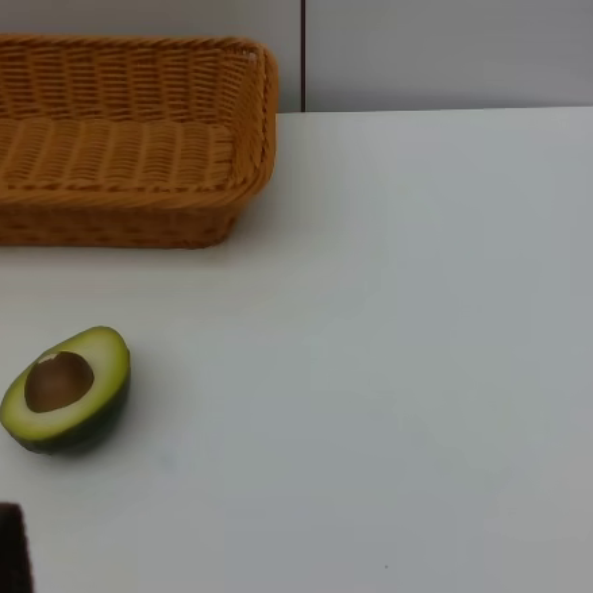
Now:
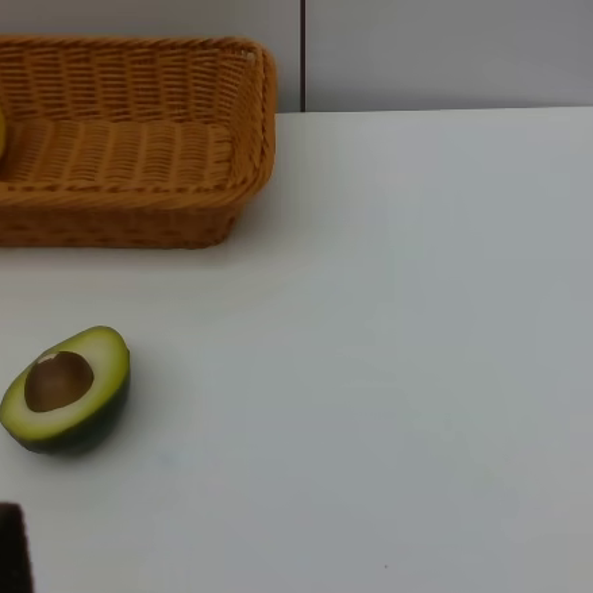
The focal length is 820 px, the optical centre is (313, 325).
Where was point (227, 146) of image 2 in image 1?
[228, 146]
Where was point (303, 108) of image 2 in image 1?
[303, 108]
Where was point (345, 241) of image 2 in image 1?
[345, 241]
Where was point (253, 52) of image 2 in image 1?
[254, 52]
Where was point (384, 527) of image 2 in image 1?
[383, 528]
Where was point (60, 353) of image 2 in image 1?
[60, 353]
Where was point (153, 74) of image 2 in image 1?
[154, 74]
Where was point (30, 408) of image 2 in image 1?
[30, 409]
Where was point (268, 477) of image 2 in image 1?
[268, 477]
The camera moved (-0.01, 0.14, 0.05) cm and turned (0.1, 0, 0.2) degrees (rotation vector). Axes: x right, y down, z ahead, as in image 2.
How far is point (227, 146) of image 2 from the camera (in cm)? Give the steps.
In image 1: (228, 146)
Lens distortion: small
With the camera's turn undone = (228, 146) rotated by (-0.1, 0, -0.2) degrees = (227, 148)
Disparity in y = 148 − 146 = 2 px, too small to triangulate
Estimated depth ≈ 65.3 cm
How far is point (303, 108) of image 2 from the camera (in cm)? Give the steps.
In image 1: (303, 108)
Lens distortion: small
With the camera's turn undone = (303, 108) rotated by (-0.1, 0, -0.2) degrees = (302, 110)
Disparity in y = 110 − 108 = 2 px, too small to triangulate
Estimated depth ≈ 72.3 cm
